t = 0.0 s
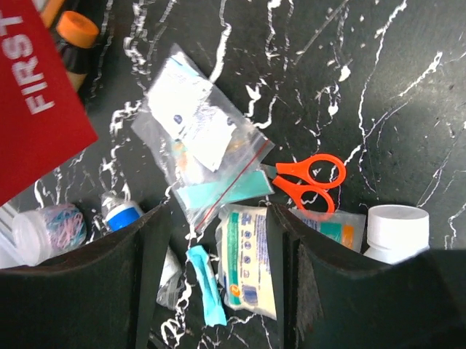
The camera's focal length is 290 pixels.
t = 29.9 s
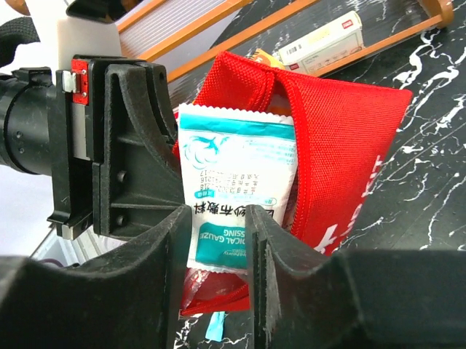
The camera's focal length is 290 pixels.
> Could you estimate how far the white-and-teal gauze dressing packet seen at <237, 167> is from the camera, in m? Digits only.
0.132
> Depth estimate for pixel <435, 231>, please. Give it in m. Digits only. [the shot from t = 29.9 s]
0.296
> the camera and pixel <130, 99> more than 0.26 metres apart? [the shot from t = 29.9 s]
No.
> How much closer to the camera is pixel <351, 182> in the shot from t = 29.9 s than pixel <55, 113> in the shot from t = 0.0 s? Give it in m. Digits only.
0.027
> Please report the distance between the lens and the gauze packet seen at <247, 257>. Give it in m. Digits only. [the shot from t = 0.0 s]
0.213
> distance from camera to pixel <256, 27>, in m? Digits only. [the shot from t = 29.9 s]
0.532
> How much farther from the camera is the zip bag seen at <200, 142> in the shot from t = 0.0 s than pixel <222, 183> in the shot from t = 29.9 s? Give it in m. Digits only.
0.072
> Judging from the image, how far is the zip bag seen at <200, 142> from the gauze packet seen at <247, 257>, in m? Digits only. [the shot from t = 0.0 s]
0.092
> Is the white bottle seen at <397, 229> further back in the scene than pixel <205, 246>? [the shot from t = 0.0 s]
No.
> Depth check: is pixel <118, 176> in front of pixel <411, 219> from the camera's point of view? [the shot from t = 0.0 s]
No.
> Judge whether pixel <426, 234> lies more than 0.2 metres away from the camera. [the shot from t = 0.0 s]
No.
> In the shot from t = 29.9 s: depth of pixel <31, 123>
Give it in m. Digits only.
0.152
